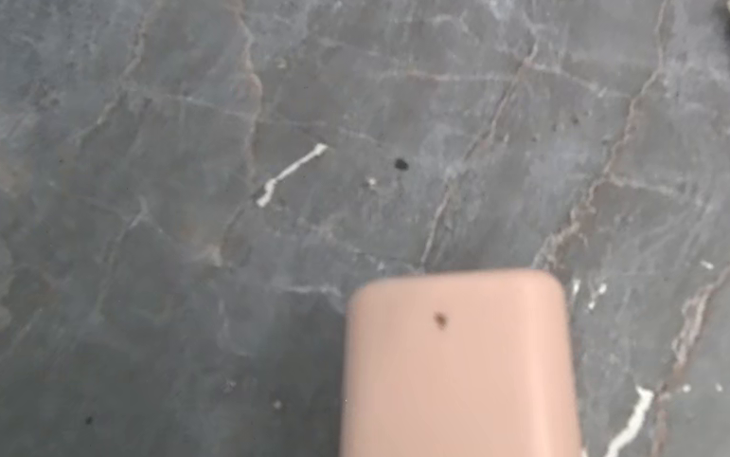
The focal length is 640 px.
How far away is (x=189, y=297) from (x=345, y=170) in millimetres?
33

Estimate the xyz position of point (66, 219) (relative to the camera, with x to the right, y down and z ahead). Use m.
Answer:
(-0.050, -0.001, 0.132)

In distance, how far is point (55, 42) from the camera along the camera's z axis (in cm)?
14.4

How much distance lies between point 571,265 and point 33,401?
9.1 centimetres

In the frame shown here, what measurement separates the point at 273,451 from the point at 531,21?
87 mm

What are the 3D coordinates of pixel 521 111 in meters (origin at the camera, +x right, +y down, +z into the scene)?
(0.030, -0.021, 0.118)

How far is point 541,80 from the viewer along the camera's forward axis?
0.12 m

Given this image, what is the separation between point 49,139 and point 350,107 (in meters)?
0.06

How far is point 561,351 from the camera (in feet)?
0.23

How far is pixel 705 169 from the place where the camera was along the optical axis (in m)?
0.11

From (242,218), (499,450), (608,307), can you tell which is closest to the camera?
(499,450)

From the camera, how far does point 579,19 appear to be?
120 millimetres

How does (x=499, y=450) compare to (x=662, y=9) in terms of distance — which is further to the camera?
(x=662, y=9)

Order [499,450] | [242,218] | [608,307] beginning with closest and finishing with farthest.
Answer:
[499,450] < [608,307] < [242,218]

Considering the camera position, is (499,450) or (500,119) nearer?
(499,450)

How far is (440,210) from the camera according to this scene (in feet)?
0.38

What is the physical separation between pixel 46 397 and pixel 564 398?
9.1 centimetres

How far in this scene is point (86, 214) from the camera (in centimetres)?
13.2

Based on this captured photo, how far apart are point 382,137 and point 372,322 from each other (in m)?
0.05

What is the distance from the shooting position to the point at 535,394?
0.07 m

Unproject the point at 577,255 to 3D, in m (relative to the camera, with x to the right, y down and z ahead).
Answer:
(0.038, 0.005, 0.108)

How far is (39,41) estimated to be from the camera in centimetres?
14.5
